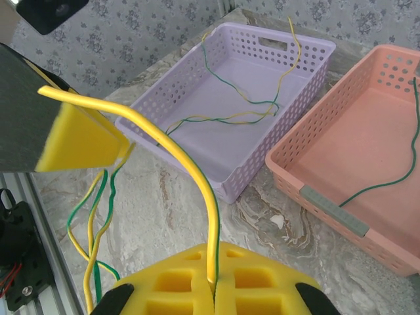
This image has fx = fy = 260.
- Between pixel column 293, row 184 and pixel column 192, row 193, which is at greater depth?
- Pixel column 192, row 193.
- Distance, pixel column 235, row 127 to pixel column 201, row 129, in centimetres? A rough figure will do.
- About 7 cm.
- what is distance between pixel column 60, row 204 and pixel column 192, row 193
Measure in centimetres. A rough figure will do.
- About 26 cm.
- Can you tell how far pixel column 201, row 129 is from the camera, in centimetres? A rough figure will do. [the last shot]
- About 51 cm.
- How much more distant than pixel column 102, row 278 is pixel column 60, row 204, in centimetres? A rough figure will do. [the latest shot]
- About 10 cm.
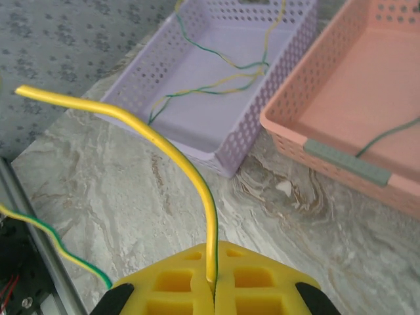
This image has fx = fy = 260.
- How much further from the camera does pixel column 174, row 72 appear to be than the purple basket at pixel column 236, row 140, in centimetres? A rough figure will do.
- About 20 cm.
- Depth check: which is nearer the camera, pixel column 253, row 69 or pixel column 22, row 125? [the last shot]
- Pixel column 253, row 69.
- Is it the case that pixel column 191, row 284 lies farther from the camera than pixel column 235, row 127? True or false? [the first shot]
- False.
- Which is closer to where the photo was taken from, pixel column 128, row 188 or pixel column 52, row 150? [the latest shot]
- Pixel column 128, row 188.
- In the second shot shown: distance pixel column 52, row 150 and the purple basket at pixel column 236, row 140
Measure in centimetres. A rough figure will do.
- About 43 cm.
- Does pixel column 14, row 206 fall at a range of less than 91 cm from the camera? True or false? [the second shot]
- True.
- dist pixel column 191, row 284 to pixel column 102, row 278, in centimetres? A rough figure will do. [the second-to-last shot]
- About 39 cm.
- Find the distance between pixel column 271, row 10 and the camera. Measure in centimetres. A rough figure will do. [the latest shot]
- About 46 cm.
